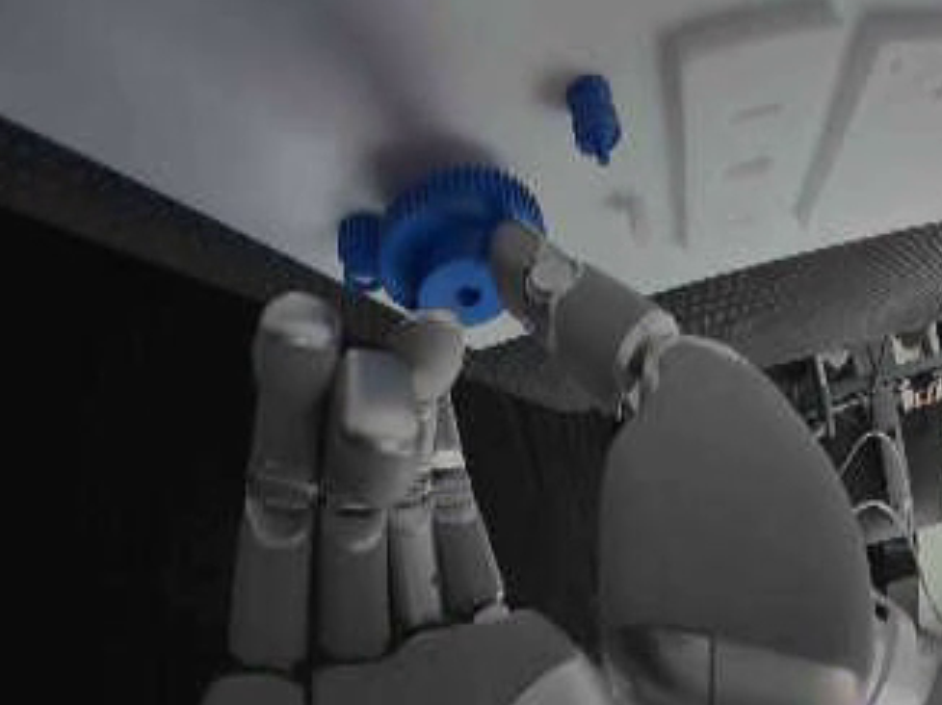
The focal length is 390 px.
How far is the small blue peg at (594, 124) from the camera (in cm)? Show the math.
Physical span ≈ 2.3 cm
Edges: (583, 73), (604, 163)
Span in the image = √((604 - 583)² + (163 - 73)²) = 92 px
Distance from the camera = focal length × physical span / span in the image = 390 × 2.3 / 92 = 9.7 cm
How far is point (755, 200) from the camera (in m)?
0.150
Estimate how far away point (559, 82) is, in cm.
9.9
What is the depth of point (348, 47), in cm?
7.9
